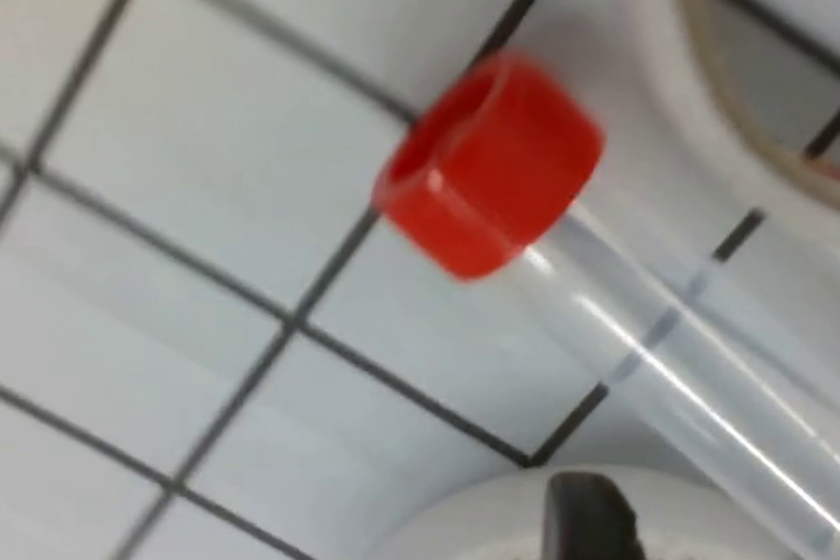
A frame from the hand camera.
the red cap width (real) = 3 cm.
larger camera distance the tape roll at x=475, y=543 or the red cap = The tape roll.
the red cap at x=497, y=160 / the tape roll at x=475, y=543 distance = 6 cm.
